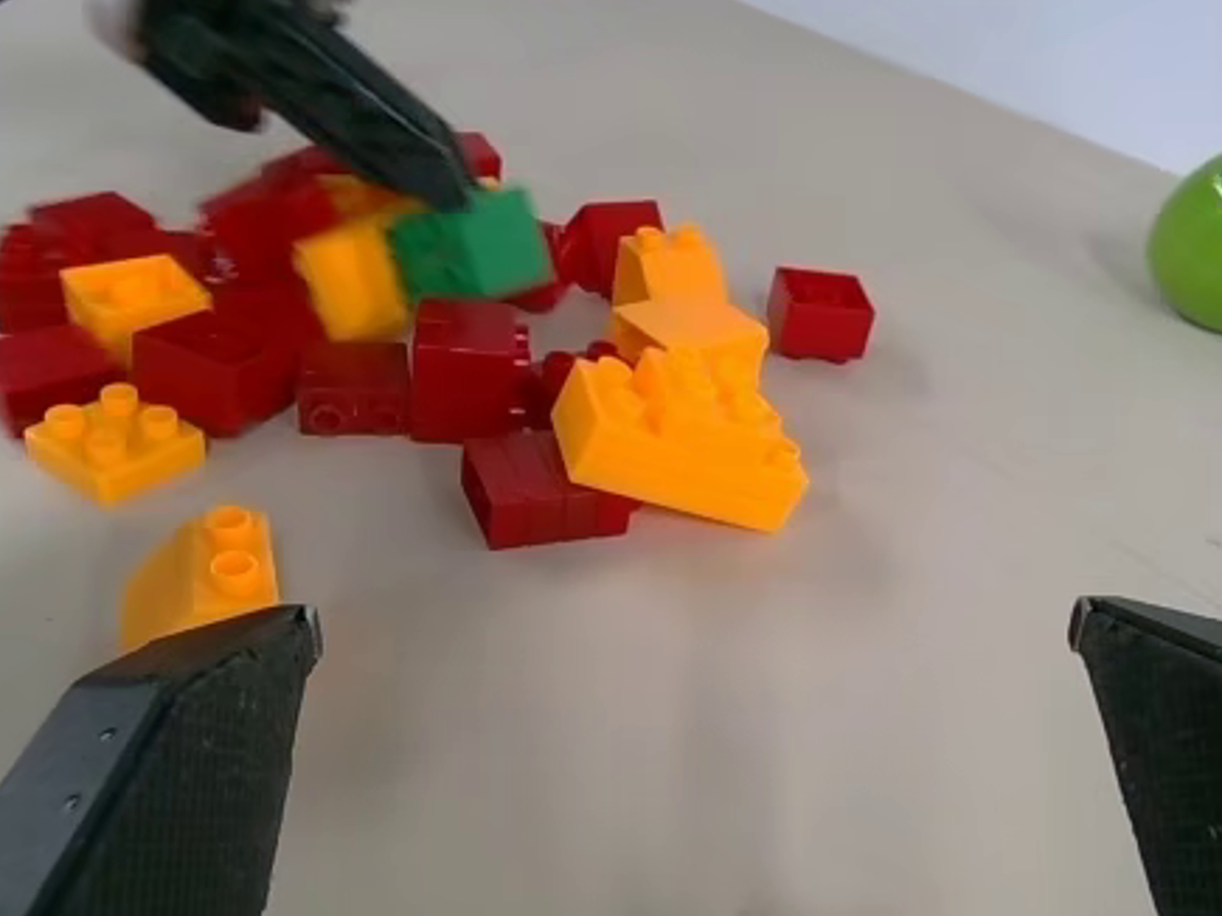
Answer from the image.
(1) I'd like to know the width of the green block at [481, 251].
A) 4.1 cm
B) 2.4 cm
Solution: B)
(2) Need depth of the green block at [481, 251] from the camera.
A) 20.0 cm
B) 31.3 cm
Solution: B)
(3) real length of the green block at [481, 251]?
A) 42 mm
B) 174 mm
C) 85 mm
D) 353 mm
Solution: A)
